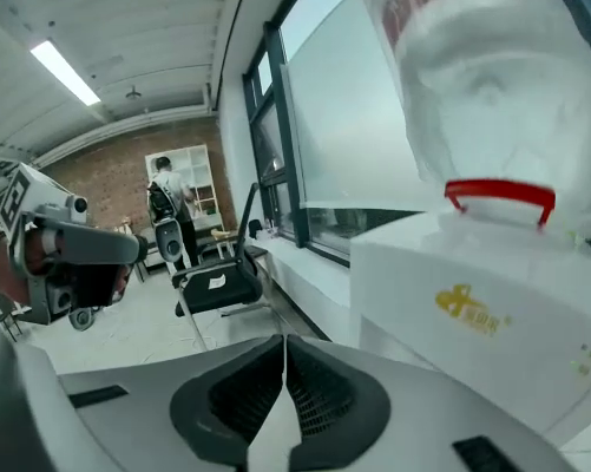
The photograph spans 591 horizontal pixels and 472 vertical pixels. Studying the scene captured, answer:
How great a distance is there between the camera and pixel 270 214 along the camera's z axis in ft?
7.987

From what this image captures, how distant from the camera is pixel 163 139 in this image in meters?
2.453

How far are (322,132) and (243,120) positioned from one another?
5.128ft

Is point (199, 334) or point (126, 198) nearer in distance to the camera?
point (199, 334)

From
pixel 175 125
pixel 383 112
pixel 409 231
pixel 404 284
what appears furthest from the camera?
pixel 175 125

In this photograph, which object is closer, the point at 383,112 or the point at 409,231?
the point at 409,231

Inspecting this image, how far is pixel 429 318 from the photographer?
0.130 metres

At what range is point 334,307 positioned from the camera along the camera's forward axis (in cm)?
87.2

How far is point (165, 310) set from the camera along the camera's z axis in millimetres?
1468

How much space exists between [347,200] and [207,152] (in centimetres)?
274.3

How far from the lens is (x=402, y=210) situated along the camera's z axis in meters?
0.787

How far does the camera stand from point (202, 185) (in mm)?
2780

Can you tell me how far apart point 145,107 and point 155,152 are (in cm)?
81.3

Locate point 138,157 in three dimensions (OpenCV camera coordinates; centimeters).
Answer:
(-266.0, -140.2, 230.9)

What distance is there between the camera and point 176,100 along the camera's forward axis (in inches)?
90.18

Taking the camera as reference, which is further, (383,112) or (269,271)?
(269,271)

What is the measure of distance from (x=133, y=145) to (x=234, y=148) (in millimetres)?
1995

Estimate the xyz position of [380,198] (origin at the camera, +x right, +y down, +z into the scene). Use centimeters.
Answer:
(44.9, -20.0, 89.3)

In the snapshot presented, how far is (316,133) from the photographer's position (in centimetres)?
120.6

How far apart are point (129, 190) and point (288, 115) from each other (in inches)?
116.40

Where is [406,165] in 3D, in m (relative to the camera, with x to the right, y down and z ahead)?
(0.496, -0.318, 0.709)

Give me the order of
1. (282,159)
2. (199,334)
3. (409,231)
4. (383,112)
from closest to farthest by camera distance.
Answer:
(409,231) < (383,112) < (199,334) < (282,159)

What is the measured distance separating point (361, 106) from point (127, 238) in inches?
43.10
